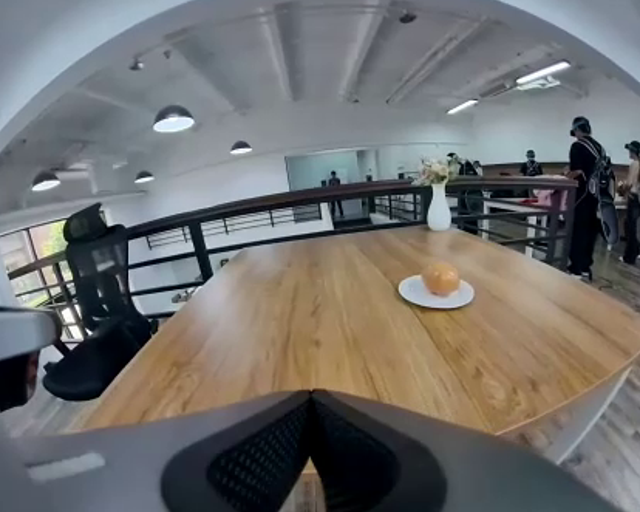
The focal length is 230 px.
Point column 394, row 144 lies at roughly 6.24 m from the camera.
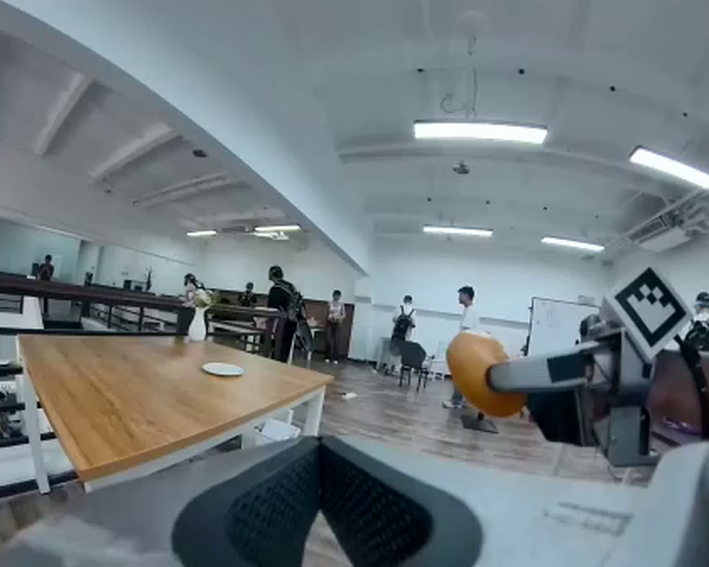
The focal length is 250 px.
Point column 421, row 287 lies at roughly 5.69 m from the camera.
